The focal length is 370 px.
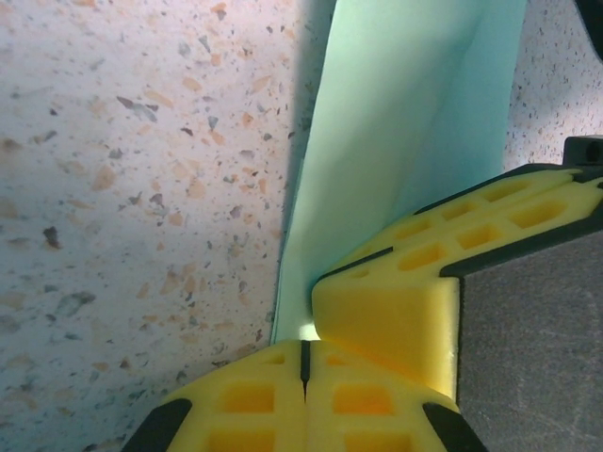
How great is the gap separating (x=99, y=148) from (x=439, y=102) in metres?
0.10

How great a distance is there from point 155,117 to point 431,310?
2.36 inches

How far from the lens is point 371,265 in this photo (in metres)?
0.08

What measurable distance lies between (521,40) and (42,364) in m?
0.18

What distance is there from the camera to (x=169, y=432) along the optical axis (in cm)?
5.4

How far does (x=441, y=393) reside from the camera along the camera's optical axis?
0.215 ft

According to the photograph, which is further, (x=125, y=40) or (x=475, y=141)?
(x=475, y=141)

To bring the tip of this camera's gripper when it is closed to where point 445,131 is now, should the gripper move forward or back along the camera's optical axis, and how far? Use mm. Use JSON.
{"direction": "forward", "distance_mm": 25}

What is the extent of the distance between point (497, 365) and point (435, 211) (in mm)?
46

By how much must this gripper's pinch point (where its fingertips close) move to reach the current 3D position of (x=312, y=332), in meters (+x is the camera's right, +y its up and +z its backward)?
(0.002, 0.006, -0.004)

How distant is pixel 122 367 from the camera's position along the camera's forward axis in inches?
2.73

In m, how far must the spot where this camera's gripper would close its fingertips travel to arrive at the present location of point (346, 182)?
0.05

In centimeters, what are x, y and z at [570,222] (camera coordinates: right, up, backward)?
(4.5, 0.0, -6.0)

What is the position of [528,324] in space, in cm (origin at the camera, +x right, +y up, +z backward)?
(3.8, -1.7, -6.1)

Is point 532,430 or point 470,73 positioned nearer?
point 532,430

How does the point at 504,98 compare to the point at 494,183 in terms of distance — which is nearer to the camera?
the point at 494,183

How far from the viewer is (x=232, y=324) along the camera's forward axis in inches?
3.24

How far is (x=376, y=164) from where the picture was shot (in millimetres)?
101

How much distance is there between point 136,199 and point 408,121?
0.08 metres

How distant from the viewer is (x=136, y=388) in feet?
0.23

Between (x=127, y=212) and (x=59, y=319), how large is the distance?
0.070ft

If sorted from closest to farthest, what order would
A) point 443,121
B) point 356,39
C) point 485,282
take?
1. point 485,282
2. point 356,39
3. point 443,121

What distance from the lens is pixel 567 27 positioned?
6.44 inches

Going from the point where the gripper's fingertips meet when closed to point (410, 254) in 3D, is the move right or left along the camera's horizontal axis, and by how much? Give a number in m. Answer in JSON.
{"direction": "right", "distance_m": 0.023}

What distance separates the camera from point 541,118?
0.529 ft

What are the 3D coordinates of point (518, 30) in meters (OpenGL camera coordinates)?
(0.081, 0.072, -0.135)

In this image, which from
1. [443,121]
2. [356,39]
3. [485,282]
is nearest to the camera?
[485,282]
